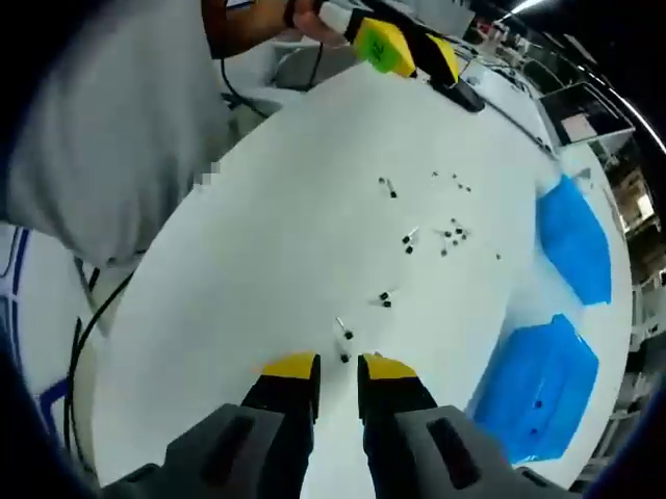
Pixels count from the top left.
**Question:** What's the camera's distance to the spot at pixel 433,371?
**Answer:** Roughly 5.2 in.

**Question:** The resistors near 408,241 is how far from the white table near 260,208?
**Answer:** Looks like 4.7 in.

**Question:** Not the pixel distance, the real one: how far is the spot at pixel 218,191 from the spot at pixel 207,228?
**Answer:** Approximately 1.4 in.

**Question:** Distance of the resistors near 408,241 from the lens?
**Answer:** 6.5 in.

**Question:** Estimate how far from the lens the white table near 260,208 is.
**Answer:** It's 6.5 in away.

